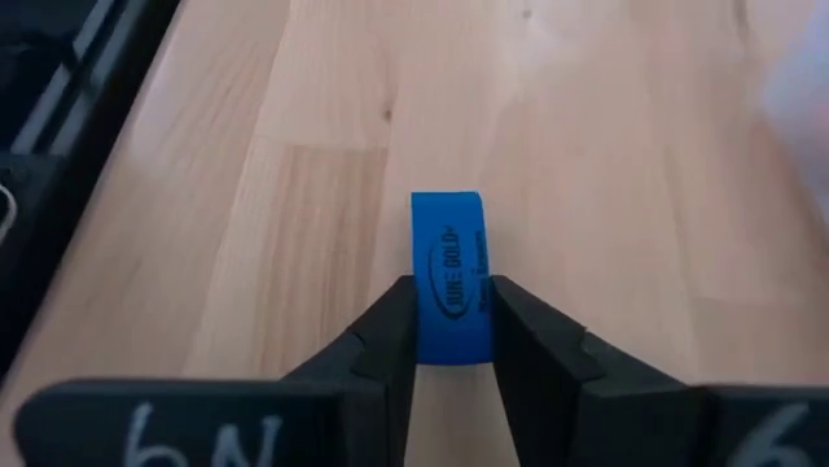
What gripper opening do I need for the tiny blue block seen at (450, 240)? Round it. 2 centimetres
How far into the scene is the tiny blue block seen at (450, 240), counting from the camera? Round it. 11 centimetres
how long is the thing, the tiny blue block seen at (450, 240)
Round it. 4 centimetres
